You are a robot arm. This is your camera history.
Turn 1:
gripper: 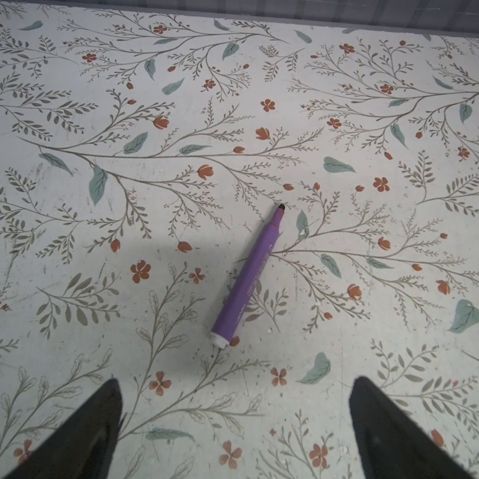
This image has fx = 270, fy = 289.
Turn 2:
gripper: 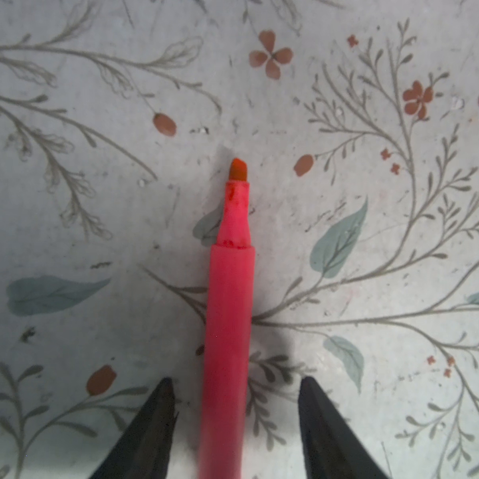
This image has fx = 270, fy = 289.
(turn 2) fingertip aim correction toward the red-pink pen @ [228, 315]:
0.2 cm left, 3.0 cm up
